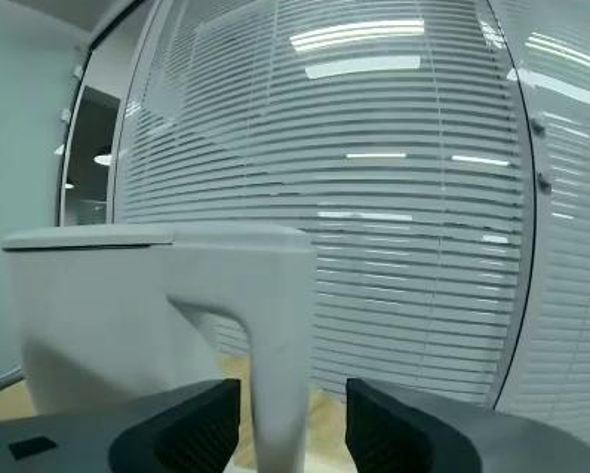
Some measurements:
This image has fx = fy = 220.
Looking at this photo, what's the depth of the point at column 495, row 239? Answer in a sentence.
It's roughly 31.4 cm from the lens.
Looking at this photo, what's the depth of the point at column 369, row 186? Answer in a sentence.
It's roughly 40.4 cm from the lens.
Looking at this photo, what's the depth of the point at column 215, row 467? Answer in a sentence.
It's roughly 5.8 cm from the lens.
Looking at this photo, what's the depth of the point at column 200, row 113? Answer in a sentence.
It's roughly 56.8 cm from the lens.
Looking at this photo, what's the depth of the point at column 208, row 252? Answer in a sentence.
It's roughly 7.4 cm from the lens.
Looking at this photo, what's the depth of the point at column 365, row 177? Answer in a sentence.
It's roughly 40.8 cm from the lens.
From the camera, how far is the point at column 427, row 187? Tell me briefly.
Depth: 36.6 cm.
